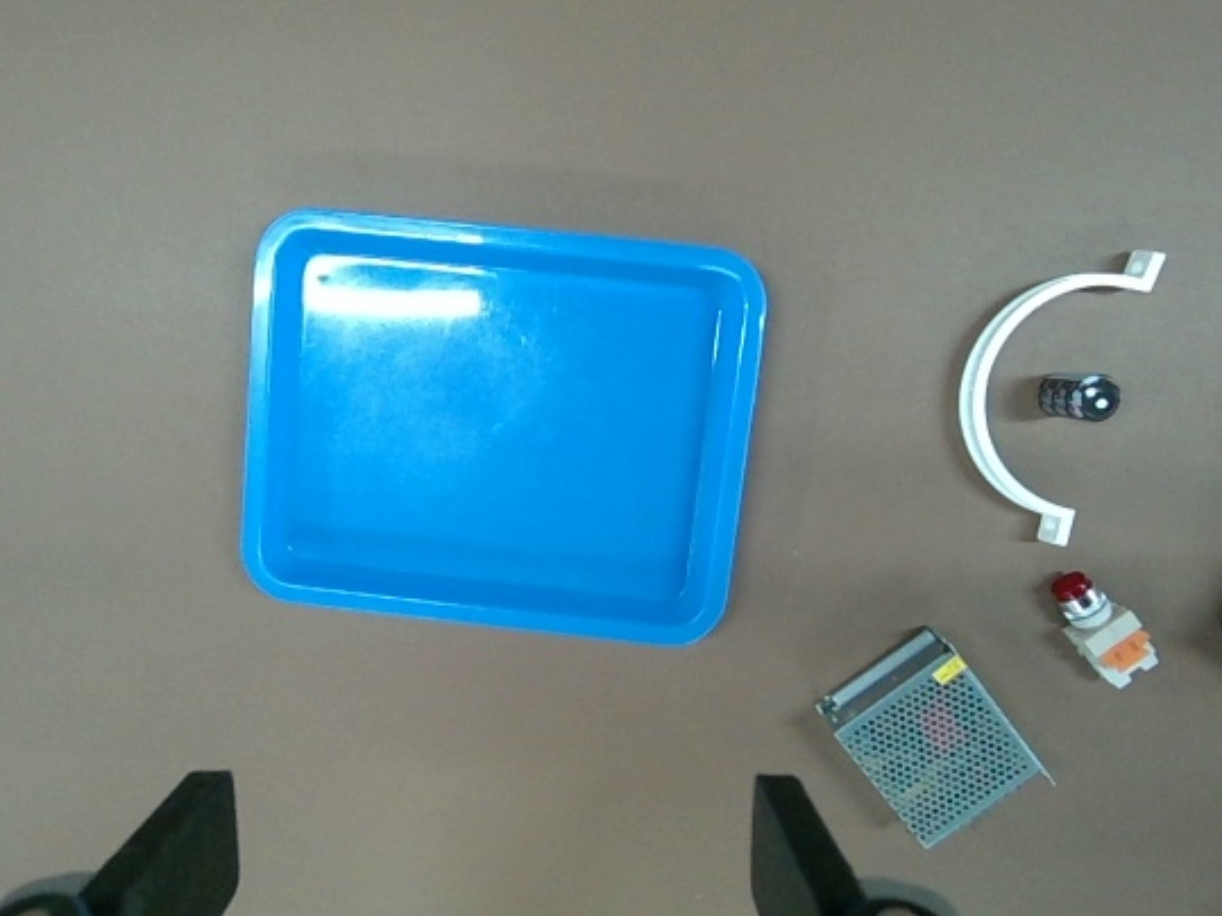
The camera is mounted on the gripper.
### In the real world, how wide is the tray near <499, 434>? Tell me briefly.
roughly 13.2 inches

### In this picture, how far from the camera is the tiny black stubby cylindrical capacitor near <1068, 395>? Tell me briefly.
Maybe 21.8 inches.

### Where along the depth axis is the tray near <499, 434>, counting from the camera? Tell me briefly.
Approximately 24.1 inches.

